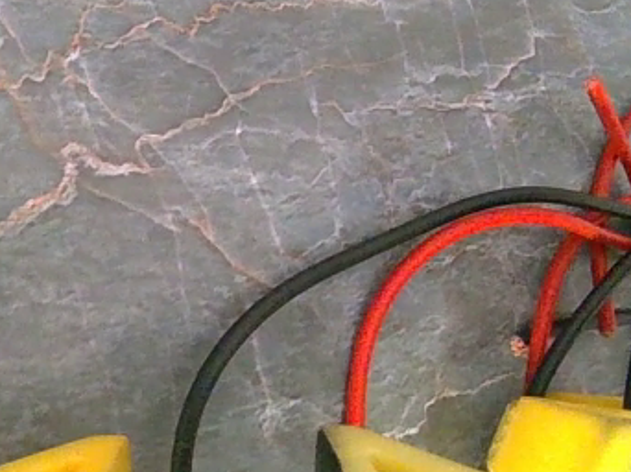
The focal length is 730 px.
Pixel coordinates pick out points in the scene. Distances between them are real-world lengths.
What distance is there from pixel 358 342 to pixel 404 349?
0.45 inches

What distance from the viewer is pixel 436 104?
0.148 m

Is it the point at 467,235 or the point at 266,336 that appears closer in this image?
the point at 266,336

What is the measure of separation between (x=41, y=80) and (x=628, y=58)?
0.138m

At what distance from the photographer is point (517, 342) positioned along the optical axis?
0.513 feet

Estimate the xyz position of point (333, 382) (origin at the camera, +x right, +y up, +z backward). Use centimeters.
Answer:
(0.3, -2.6, -13.2)

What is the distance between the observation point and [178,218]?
0.385 feet

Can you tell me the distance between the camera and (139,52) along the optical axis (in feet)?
0.377

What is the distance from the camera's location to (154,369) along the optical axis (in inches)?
4.49

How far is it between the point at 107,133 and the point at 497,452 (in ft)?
0.302

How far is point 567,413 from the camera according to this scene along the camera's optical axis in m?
0.125

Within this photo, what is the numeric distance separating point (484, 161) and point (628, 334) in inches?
2.18

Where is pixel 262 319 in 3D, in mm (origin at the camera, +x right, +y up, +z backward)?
(-9, -14, -123)

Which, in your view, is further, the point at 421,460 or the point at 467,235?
the point at 467,235

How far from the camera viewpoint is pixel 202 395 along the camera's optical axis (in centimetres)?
11.5

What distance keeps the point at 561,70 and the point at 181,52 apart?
0.299 ft

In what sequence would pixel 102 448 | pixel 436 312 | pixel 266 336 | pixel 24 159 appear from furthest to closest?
1. pixel 436 312
2. pixel 266 336
3. pixel 24 159
4. pixel 102 448

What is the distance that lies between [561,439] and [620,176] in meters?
0.076

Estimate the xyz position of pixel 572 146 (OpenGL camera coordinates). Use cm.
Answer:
(5.6, 2.0, -16.9)

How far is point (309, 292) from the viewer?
0.428ft

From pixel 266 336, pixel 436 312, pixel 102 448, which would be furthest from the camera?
pixel 436 312

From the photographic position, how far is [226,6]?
0.124m

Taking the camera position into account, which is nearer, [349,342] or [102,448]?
[102,448]
